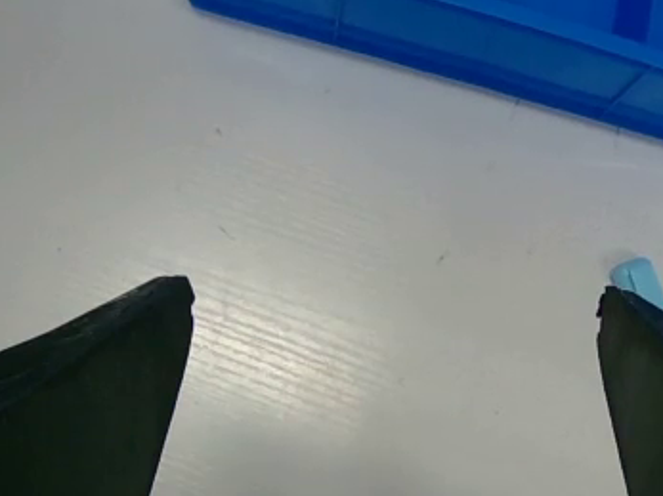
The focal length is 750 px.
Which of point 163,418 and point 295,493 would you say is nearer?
point 163,418

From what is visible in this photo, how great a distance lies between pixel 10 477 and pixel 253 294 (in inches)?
12.13

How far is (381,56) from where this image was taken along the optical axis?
0.431 m

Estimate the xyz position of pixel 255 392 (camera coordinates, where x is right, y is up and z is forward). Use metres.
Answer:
(-0.038, -0.072, 0.390)

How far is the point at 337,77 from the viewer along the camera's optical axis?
0.431 meters

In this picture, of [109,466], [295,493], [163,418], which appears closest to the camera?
[109,466]

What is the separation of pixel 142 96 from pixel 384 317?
179 millimetres

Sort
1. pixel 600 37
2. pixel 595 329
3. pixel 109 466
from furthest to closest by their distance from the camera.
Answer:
1. pixel 595 329
2. pixel 600 37
3. pixel 109 466

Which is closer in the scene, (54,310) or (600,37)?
(600,37)

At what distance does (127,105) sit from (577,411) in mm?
295

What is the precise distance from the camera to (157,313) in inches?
5.42

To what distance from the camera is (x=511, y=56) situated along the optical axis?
391 mm

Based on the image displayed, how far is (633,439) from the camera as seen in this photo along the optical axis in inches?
4.76

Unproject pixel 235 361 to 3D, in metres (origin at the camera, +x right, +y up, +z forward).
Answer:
(-0.048, -0.057, 0.393)

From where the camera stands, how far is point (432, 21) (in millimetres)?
380

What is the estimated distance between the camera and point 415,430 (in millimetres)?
389

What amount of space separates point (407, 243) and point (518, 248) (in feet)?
0.206

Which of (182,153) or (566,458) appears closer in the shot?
(566,458)

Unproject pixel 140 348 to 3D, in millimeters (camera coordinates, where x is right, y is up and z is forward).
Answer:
(-31, -17, 130)

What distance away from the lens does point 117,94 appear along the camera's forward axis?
421 millimetres

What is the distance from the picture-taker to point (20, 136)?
413 millimetres

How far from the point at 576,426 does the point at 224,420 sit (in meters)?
0.184

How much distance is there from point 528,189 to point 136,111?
0.222m
